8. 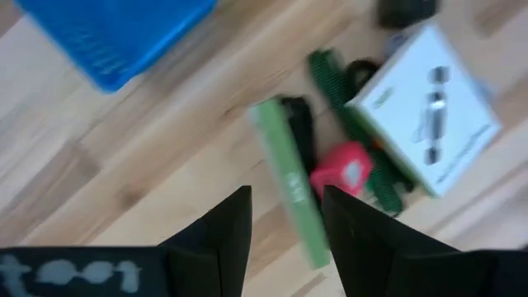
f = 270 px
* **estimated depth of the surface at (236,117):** 24 centimetres
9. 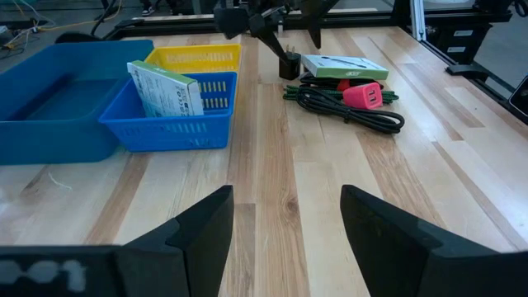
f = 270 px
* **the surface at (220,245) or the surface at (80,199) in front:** the surface at (220,245)
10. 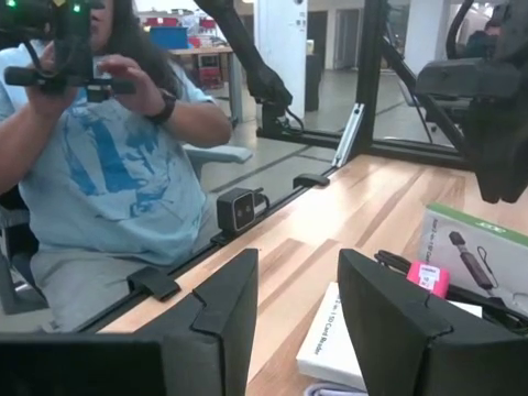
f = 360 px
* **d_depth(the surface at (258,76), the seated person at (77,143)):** 25 centimetres
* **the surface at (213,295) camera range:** 7 centimetres
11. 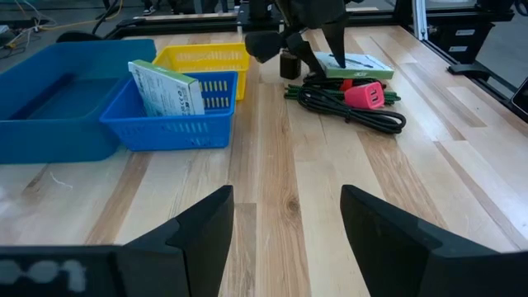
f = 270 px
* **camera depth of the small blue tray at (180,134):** 32 centimetres
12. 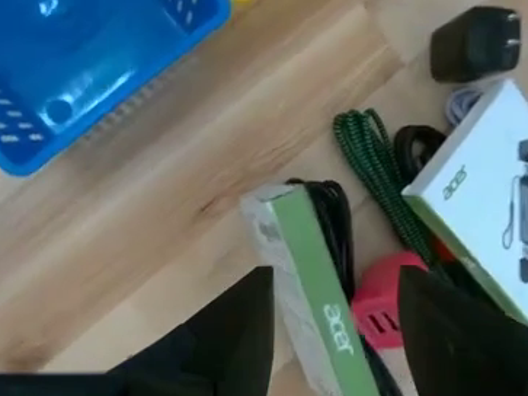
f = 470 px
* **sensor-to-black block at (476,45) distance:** 24 centimetres
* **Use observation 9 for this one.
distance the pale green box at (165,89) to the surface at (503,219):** 38 centimetres
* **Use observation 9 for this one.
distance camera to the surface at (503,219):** 25 centimetres
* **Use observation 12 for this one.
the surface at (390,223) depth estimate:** 27 centimetres
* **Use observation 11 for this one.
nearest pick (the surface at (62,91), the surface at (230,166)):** the surface at (230,166)
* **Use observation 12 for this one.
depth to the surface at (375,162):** 26 centimetres
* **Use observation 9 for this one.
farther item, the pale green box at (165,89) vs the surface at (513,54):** the surface at (513,54)
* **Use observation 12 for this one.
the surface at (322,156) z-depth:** 27 centimetres
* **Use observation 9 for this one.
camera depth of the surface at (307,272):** 22 centimetres
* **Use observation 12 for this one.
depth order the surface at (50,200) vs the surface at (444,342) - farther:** the surface at (50,200)
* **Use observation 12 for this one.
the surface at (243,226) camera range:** 26 centimetres
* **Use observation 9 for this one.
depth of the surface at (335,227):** 25 centimetres
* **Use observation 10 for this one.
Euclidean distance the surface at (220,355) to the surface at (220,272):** 3 centimetres
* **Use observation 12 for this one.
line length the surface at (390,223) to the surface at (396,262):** 3 centimetres
